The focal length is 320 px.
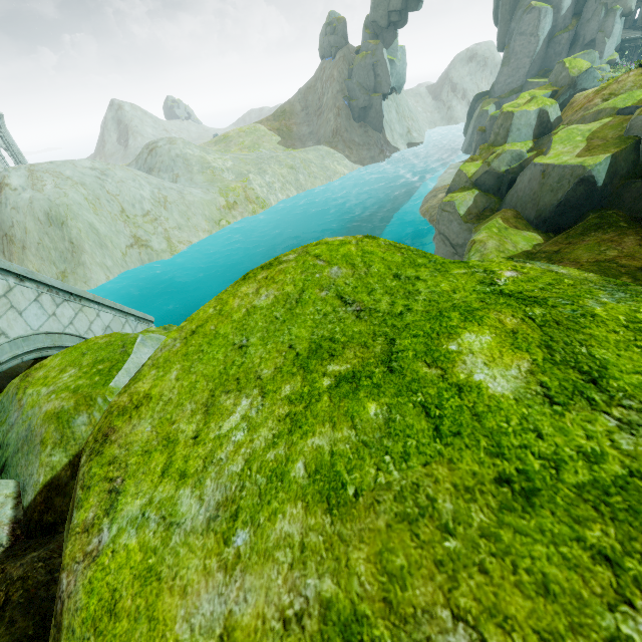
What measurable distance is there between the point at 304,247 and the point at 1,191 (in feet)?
113

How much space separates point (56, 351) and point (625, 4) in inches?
2300

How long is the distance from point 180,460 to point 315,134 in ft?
193

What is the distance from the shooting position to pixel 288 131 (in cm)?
5228

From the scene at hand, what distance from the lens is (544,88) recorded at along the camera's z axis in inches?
964

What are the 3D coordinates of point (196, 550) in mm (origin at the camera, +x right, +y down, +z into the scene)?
(-339, 622, 872)

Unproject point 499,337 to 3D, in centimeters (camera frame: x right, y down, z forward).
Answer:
(56, 5, 100)

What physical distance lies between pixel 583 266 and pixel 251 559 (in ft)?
41.7

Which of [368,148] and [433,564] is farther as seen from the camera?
[368,148]

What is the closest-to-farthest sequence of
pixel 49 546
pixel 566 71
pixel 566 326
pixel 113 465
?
pixel 566 326 → pixel 113 465 → pixel 49 546 → pixel 566 71

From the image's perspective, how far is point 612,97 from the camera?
16.4m

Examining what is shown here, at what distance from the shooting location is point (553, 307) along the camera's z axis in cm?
107

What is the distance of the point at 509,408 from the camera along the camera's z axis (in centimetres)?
82

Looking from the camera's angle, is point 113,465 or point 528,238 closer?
point 113,465

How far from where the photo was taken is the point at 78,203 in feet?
84.6

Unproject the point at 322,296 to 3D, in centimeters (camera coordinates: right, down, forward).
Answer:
(1, -13, 164)

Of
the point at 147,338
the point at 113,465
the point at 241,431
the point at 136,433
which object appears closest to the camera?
the point at 241,431

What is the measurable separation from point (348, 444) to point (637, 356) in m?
0.78

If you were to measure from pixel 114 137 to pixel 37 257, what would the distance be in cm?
6227

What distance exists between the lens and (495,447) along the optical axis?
76cm

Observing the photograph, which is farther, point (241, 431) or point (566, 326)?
point (241, 431)

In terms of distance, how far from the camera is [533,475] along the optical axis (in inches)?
27.4

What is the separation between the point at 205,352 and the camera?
66.3 inches
